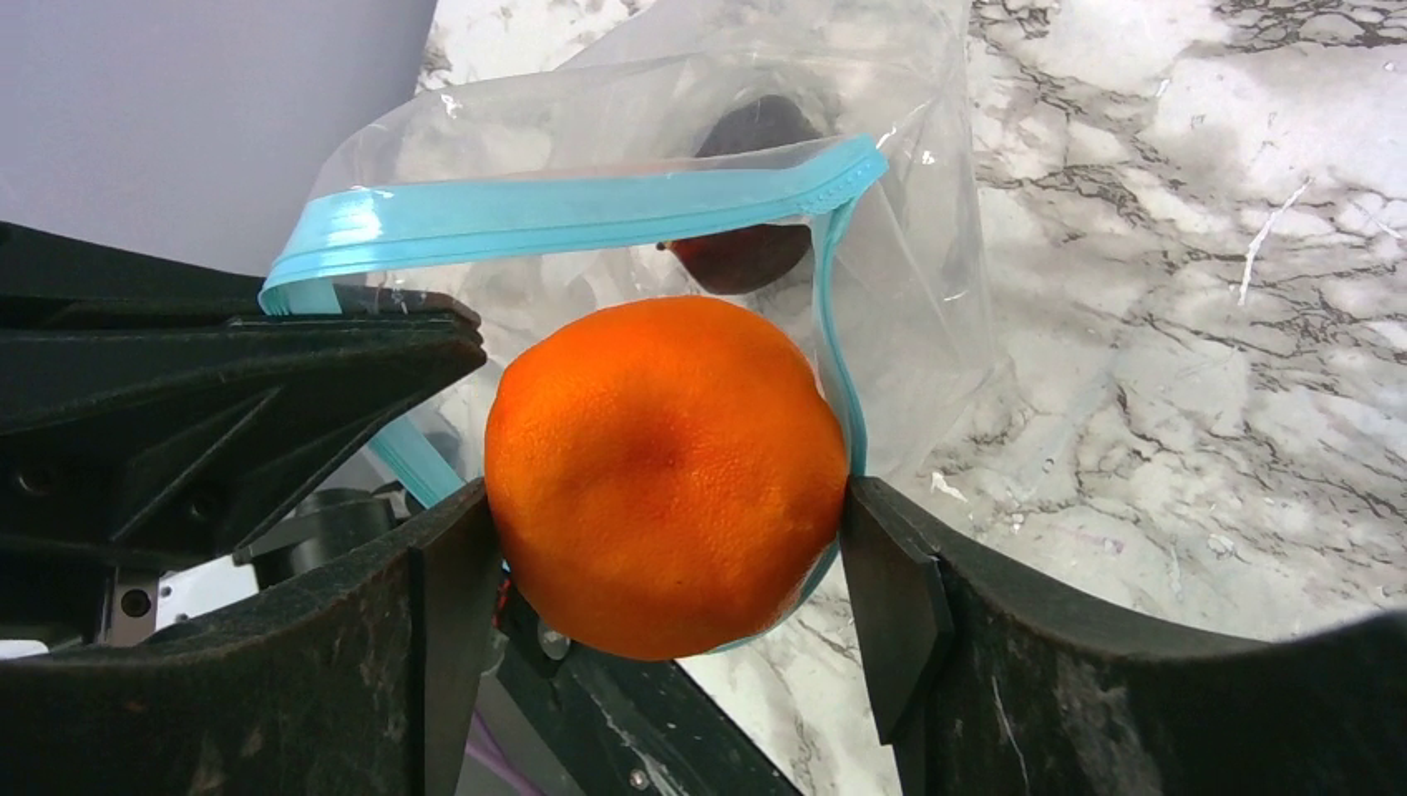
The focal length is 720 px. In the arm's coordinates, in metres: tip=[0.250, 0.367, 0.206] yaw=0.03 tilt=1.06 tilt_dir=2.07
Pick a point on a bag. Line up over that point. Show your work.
Bag: pixel (603, 223)
Going straight down, the gripper lands at: (675, 491)
Offset right in the picture ≈ 0.016 m (measured parallel to the ground, though from here the point appears left of the landing spot)
Offset up in the picture ≈ 0.047 m
Picture right, in the arm's axes = (cos(yaw), sin(yaw)) = (cos(0.03), sin(0.03)) = (1.000, 0.030)
Picture up, in the arm's axes = (-sin(yaw), cos(yaw)) = (-0.030, 1.000)
Move = offset right * picture right + offset up * picture up = 0.016 * (1.000, 0.030) + 0.047 * (-0.030, 1.000) = (0.015, 0.047) m
New position = tip + move = (0.250, 0.367) + (0.015, 0.047) = (0.265, 0.414) m
Distance to move = sqrt(0.015^2 + 0.047^2) = 0.049 m
Lined up already (within 0.02 m)? 0.049 >= 0.02, so no
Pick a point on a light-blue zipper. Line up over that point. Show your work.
Light-blue zipper: pixel (397, 228)
Going straight down, the gripper lands at: (675, 491)
Offset right in the picture ≈ -0.006 m
Offset up in the picture ≈ 0.045 m
Picture right, in the arm's axes = (cos(yaw), sin(yaw)) = (cos(0.03), sin(0.03)) = (1.000, 0.030)
Picture up, in the arm's axes = (-sin(yaw), cos(yaw)) = (-0.030, 1.000)
Move = offset right * picture right + offset up * picture up = -0.006 * (1.000, 0.030) + 0.045 * (-0.030, 1.000) = (-0.007, 0.045) m
New position = tip + move = (0.250, 0.367) + (-0.007, 0.045) = (0.243, 0.412) m
Distance to move = sqrt((-0.007)^2 + 0.045^2) = 0.046 m
Lined up already (within 0.02 m)? 0.046 >= 0.02, so no
